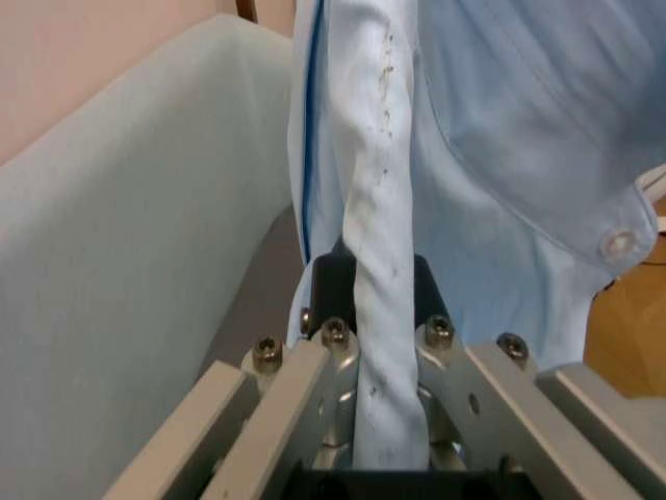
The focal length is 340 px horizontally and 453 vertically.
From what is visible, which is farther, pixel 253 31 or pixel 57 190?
pixel 253 31

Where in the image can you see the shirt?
[382, 311]

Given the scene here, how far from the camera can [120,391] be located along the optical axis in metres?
0.525

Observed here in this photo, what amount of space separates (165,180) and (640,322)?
1.269m

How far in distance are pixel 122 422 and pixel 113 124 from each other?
348mm

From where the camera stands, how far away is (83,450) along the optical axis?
1.563ft

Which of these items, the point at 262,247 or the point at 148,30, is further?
the point at 262,247

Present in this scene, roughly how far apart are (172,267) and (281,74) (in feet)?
1.296

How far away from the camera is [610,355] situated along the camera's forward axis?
0.945m

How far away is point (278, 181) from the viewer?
2.887ft

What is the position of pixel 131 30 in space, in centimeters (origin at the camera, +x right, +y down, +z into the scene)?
(-32.5, -27.1, 54.9)

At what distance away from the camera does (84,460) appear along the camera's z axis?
0.479m

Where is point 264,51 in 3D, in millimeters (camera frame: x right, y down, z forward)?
(-145, -333, 749)

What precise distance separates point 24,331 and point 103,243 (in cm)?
12.3

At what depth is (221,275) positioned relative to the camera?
28.92 inches

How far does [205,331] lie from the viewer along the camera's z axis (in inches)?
27.59

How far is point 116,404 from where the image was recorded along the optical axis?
0.518m
